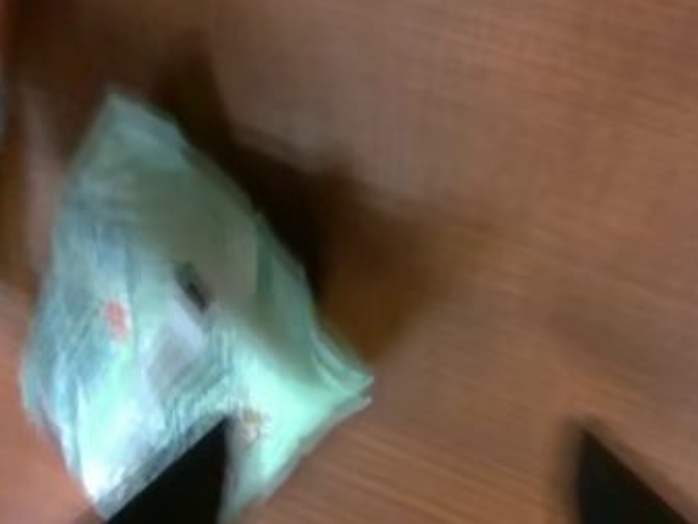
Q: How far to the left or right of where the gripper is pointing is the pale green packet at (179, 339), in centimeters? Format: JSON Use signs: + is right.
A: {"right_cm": -4.4}
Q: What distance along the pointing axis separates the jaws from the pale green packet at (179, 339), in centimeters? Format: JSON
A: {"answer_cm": 3.8}
